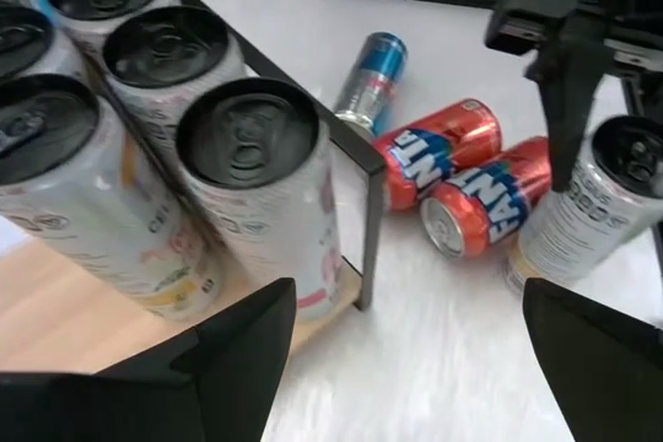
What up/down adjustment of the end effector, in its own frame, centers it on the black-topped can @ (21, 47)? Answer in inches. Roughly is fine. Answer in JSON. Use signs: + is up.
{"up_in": 3}
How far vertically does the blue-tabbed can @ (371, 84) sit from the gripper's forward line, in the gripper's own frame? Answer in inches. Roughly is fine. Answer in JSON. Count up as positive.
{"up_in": 2}
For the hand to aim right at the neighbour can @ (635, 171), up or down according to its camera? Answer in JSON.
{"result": "up"}
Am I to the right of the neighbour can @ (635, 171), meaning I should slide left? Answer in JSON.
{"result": false}
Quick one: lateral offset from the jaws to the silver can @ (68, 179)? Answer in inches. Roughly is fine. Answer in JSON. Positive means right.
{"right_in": -5}
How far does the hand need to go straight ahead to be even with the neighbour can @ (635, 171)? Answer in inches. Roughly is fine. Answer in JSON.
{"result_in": 4}
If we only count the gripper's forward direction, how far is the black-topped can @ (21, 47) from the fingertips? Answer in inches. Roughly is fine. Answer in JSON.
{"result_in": 3}
